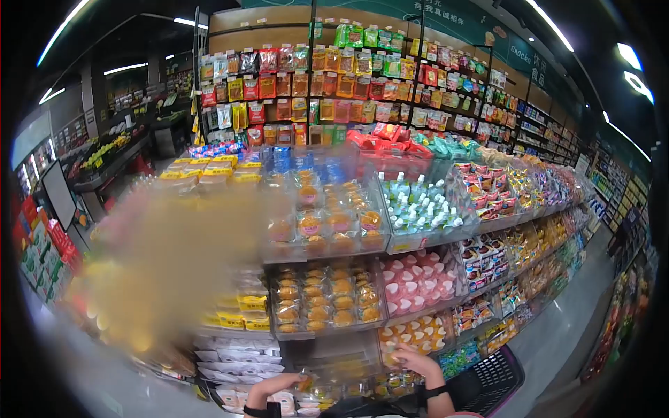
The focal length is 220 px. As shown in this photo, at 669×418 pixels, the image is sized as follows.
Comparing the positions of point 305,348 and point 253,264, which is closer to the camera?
point 253,264

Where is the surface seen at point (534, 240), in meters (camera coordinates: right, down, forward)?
(1.025, 0.221, 0.750)

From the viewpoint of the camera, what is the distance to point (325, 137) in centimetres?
234.1

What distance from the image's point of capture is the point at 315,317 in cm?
48.8

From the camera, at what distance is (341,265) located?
1.908 ft

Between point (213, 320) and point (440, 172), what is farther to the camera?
point (440, 172)

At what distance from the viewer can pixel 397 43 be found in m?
1.77

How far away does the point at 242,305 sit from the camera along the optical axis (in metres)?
0.45

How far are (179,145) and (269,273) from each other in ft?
11.81

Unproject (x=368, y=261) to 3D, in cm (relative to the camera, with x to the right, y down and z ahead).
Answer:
(9.5, 19.5, 64.6)

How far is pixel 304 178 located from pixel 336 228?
180 millimetres

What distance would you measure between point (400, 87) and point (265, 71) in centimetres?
141.5

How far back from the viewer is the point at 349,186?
64.1 cm

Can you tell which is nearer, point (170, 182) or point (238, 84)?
point (170, 182)

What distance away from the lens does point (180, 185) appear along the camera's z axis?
1.267 feet

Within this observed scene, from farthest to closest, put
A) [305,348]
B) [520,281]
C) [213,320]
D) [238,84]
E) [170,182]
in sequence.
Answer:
[238,84] → [520,281] → [305,348] → [213,320] → [170,182]

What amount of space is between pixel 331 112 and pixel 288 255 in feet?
6.57

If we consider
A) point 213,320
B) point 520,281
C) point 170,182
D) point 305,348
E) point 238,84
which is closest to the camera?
point 170,182

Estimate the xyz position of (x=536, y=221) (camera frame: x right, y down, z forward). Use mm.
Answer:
(1275, 150, 931)

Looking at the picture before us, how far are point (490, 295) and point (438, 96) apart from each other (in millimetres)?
2247

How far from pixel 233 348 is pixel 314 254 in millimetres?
428

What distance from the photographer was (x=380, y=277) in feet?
1.90

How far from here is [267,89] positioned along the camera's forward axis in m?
1.85
